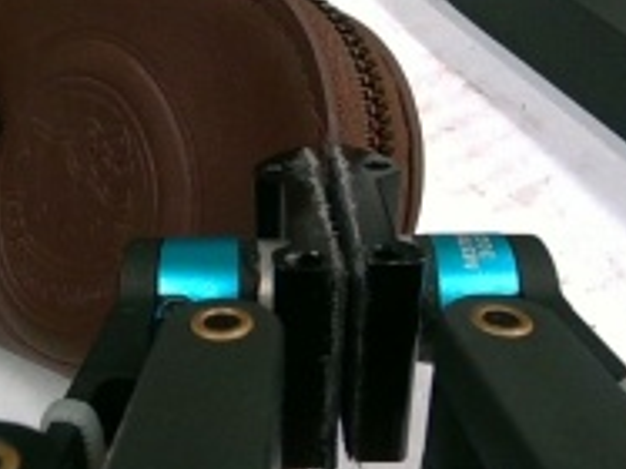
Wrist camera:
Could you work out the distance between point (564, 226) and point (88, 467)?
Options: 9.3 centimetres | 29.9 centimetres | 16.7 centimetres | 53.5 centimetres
16.7 centimetres
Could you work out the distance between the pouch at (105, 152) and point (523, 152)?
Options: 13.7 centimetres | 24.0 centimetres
13.7 centimetres
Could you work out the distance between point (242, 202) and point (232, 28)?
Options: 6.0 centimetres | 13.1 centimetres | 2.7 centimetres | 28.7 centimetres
2.7 centimetres
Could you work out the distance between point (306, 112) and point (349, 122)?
0.8 centimetres
